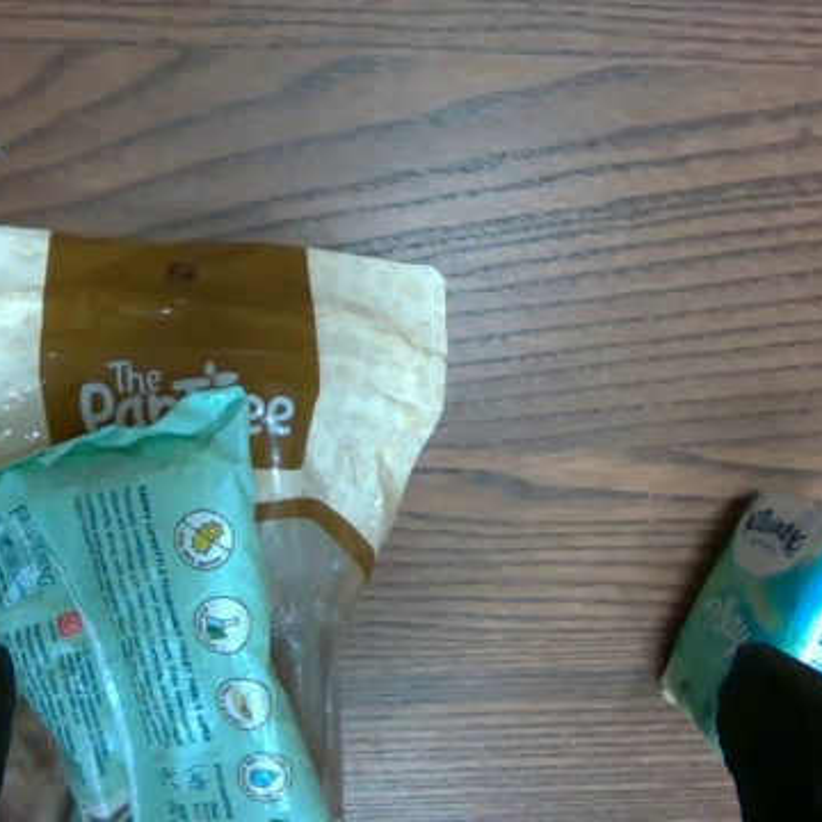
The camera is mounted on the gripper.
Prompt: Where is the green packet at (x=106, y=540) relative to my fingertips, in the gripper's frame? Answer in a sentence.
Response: It's 5.4 cm left, 2.3 cm down and 6.0 cm forward.

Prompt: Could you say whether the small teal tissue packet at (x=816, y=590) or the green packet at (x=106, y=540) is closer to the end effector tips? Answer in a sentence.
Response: The green packet is closer.

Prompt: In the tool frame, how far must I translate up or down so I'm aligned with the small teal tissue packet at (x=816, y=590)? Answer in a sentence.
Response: You'd move 5.6 cm down.

